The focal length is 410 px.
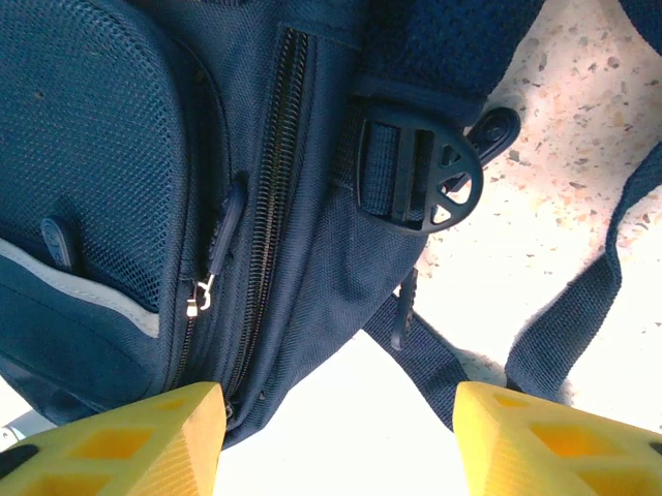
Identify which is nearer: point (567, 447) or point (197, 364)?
point (567, 447)

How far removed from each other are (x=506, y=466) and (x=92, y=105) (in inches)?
5.52

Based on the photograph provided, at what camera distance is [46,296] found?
167mm

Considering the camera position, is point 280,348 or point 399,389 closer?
point 280,348

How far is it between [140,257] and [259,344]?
0.05 metres

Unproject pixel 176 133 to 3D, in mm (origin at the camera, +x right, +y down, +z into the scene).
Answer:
(-43, -32, 110)

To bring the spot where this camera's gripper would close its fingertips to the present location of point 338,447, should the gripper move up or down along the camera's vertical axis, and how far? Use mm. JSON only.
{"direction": "down", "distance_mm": 70}

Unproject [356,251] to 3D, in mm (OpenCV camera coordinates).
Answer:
(8, 0, 129)

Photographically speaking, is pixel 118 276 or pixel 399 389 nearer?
pixel 118 276

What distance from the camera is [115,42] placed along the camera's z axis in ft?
0.35

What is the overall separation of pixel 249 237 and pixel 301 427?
14.4 centimetres

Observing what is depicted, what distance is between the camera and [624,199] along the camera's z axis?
11.9cm

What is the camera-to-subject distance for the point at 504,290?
14.7cm

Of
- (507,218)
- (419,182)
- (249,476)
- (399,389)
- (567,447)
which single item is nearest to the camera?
(567,447)

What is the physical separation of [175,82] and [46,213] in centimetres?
8.3

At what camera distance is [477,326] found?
156 mm

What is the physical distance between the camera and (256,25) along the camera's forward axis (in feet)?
0.34

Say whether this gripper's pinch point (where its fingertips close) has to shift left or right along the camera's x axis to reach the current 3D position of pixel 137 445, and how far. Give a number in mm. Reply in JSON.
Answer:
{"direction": "left", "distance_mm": 35}

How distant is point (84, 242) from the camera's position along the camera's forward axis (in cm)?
14.4

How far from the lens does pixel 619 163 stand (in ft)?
0.39

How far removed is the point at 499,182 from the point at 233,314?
0.10 meters

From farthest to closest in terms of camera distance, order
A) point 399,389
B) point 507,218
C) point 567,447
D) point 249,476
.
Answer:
1. point 249,476
2. point 399,389
3. point 507,218
4. point 567,447

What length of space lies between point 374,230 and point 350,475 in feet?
0.52

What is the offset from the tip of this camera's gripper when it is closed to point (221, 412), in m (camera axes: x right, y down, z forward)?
(-0.027, 0.003, 0.000)

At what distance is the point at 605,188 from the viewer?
122 millimetres

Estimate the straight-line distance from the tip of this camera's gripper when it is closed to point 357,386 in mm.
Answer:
107

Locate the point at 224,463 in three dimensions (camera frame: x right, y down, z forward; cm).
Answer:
(-7.4, 14.6, 27.7)
